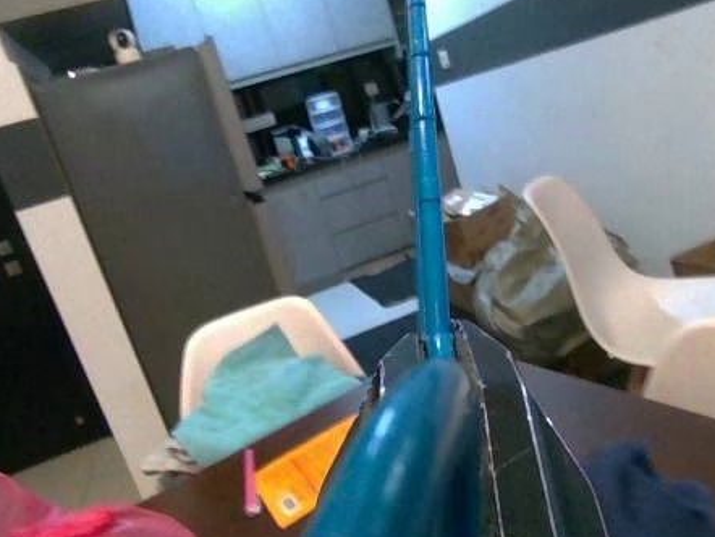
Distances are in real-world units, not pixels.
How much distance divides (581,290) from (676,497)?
2.823 ft

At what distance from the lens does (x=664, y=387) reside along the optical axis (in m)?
0.64

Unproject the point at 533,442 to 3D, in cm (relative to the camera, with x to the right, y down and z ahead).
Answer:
(2.0, 2.0, 7.5)

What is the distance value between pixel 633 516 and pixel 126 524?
349 millimetres

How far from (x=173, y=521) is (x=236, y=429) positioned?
0.37m

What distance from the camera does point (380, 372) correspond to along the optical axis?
8.9 centimetres

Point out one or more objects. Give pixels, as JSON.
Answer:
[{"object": "blue hanger", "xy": [421, 165]}]

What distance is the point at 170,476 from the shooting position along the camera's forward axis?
863mm

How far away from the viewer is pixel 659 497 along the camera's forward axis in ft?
1.17

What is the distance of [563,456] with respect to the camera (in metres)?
0.07

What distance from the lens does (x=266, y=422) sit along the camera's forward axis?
89.0 cm

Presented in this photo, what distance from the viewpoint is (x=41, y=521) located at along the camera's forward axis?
0.48m

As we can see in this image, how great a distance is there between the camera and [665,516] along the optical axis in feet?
1.14

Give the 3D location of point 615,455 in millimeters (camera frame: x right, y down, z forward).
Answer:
(154, 112, 388)
